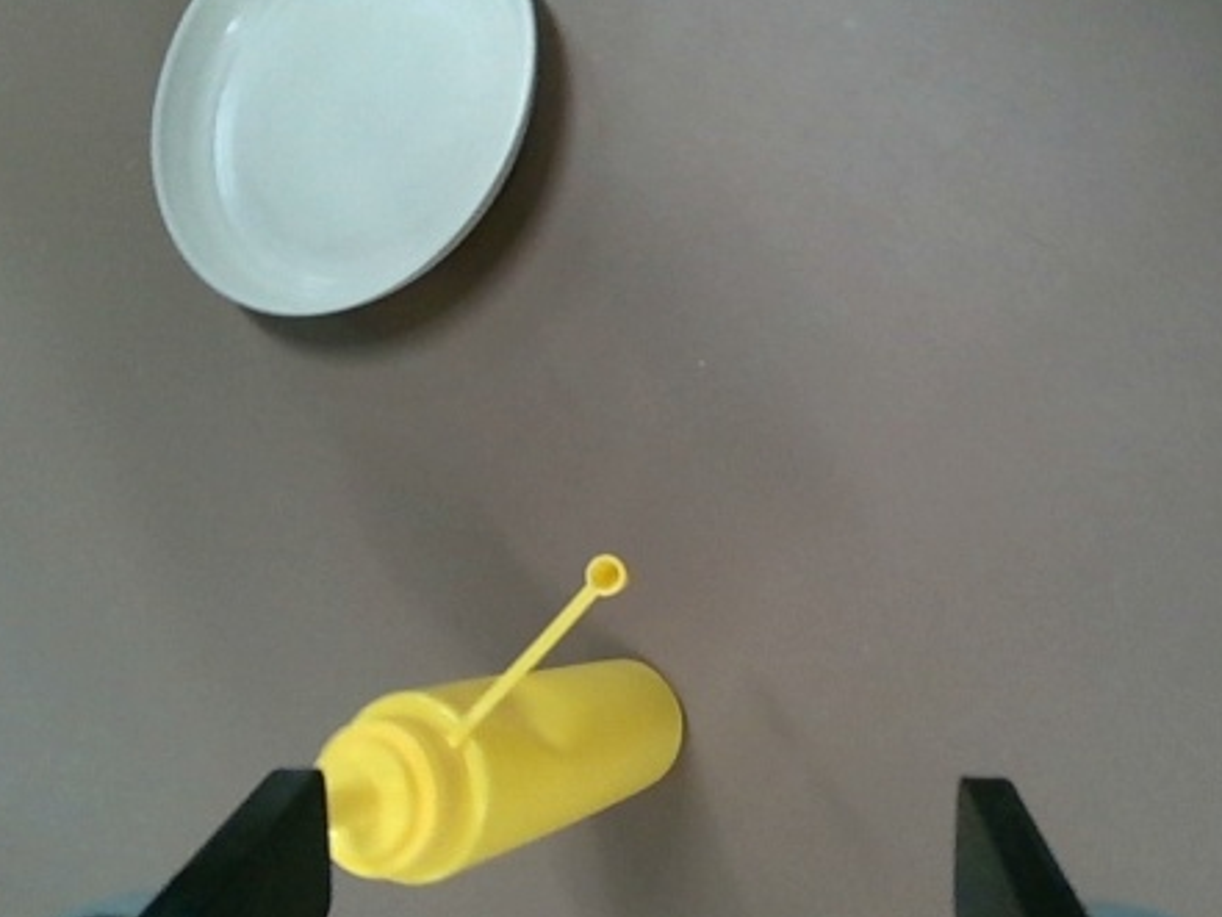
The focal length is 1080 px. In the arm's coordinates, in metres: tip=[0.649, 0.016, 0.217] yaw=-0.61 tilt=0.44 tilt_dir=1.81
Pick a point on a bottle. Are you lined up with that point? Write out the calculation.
Bottle: at (508, 771)
Going straight down, the gripper lands at: (900, 681)
Error right in the picture ≈ -0.084 m
Error up in the picture ≈ -0.015 m
Picture right, in the arm's axes = (cos(yaw), sin(yaw)) = (cos(-0.61), sin(-0.61)) = (0.820, -0.573)
Picture up, in the arm's axes = (-sin(yaw), cos(yaw)) = (0.573, 0.820)
Move = error right × picture right + error up × picture up = -0.084 × (0.820, -0.573) + (-0.015) × (0.573, 0.820) = (-0.077, 0.036) m
Goal = tip + move = (0.649, 0.016) + (-0.077, 0.036) = (0.572, 0.052) m
Length of the move = √((-0.077)² + 0.036²) = 0.085 m
Lined up (within 0.02 m)? 0.085 ≥ 0.02, so no
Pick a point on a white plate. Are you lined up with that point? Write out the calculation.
White plate: at (350, 90)
Going straight down, the gripper lands at: (900, 681)
Error right in the picture ≈ -0.236 m
Error up in the picture ≈ 0.257 m
Picture right, in the arm's axes = (cos(yaw), sin(yaw)) = (cos(-0.61), sin(-0.61)) = (0.820, -0.573)
Picture up, in the arm's axes = (-sin(yaw), cos(yaw)) = (0.573, 0.820)
Move = error right × picture right + error up × picture up = -0.236 × (0.820, -0.573) + 0.257 × (0.573, 0.820) = (-0.046, 0.346) m
Goal = tip + move = (0.649, 0.016) + (-0.046, 0.346) = (0.603, 0.362) m
Length of the move = √((-0.046)² + 0.346²) = 0.349 m
Lined up (within 0.02 m)? 0.349 ≥ 0.02, so no
